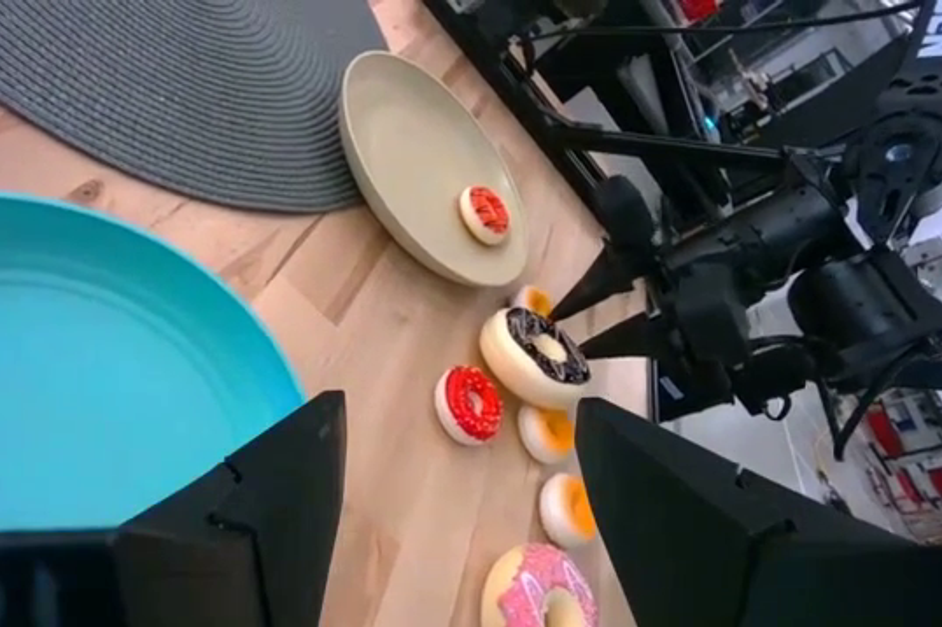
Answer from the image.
1. Along the line the hand is pointing, how far ahead of the fingertips does the teal plate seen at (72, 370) lie?
(1) 4 inches (2) 6 inches
1
2. Quick sanity check: is the donut seen at (540, 598) closer than 20 inches to the end effector tips?
(1) Yes (2) No
1
3. Which way is the teal plate, left or right of the gripper jaws?
(1) right (2) left
2
